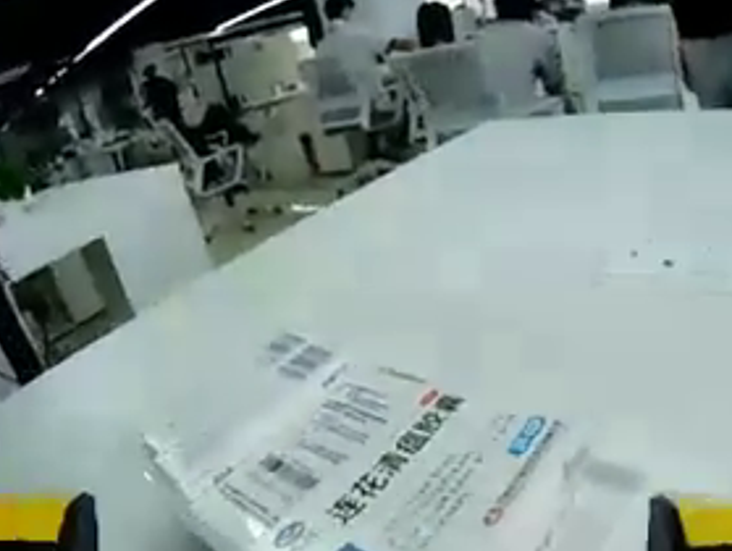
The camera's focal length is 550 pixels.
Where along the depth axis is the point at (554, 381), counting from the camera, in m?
The point at (554, 381) sits about 0.323 m away.
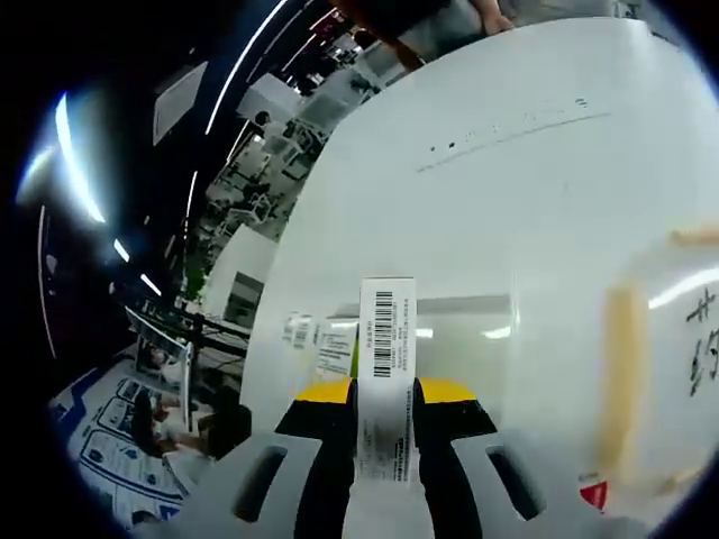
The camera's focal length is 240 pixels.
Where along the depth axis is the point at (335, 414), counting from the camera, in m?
The point at (335, 414) sits about 0.075 m away.
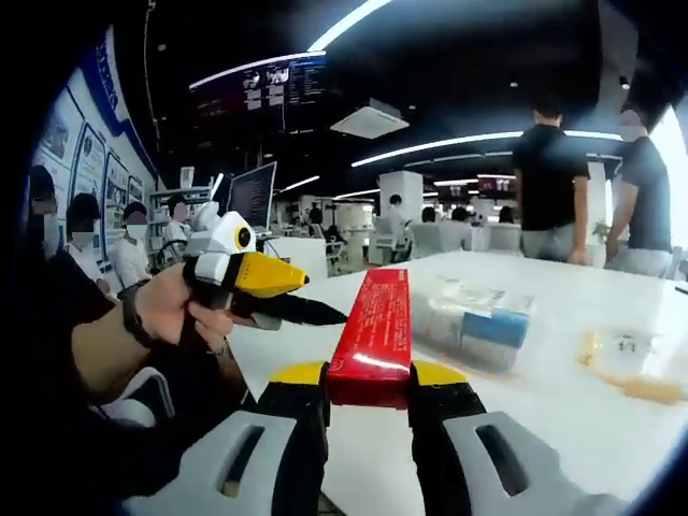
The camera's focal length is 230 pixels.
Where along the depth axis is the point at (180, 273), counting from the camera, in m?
The point at (180, 273) sits about 0.158 m away.
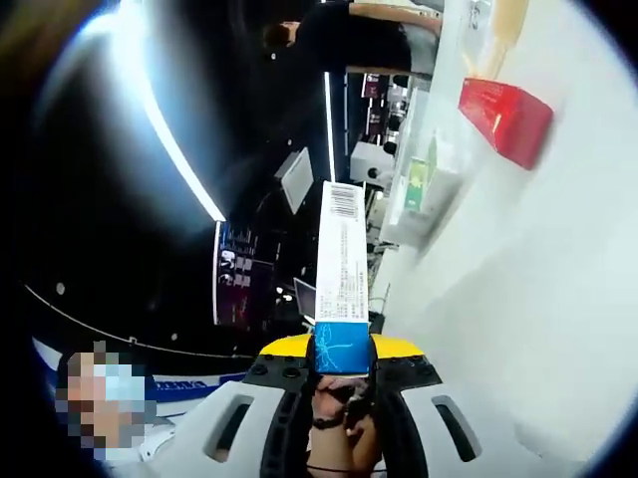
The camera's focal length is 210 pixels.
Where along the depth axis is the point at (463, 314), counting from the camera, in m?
The point at (463, 314) sits about 0.140 m away.
